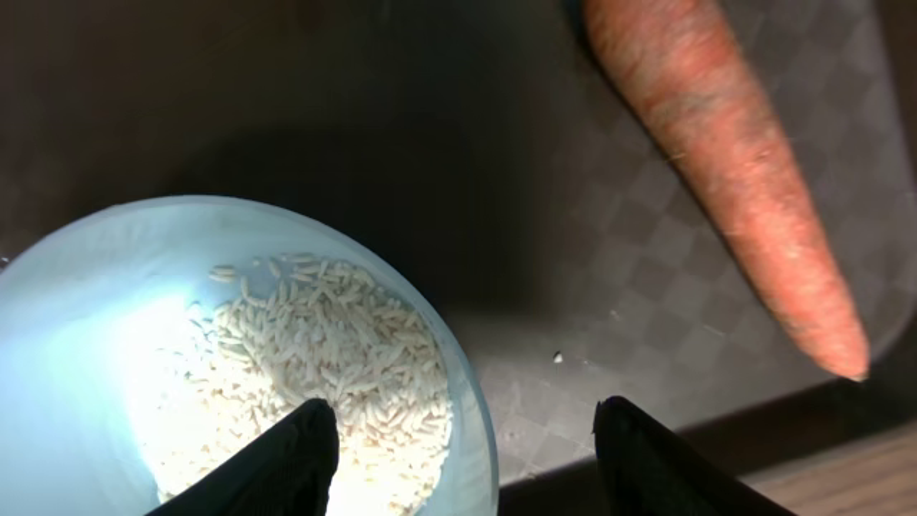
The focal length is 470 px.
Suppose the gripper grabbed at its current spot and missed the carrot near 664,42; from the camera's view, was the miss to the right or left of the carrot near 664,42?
left
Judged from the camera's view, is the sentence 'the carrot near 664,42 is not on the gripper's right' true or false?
false
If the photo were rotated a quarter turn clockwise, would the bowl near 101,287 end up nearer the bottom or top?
top
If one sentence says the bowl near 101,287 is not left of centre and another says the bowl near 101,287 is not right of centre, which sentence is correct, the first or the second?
the second
